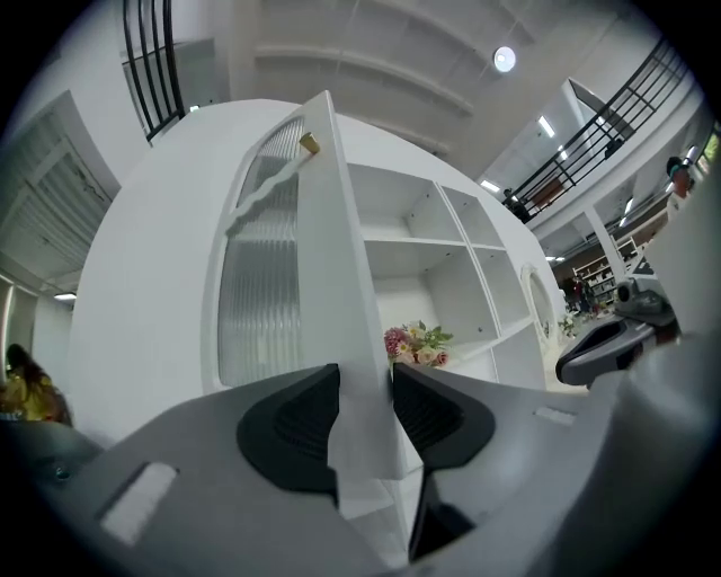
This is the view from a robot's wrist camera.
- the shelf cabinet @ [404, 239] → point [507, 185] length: 621.2 cm
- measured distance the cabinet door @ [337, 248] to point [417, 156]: 155.9 cm
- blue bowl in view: false
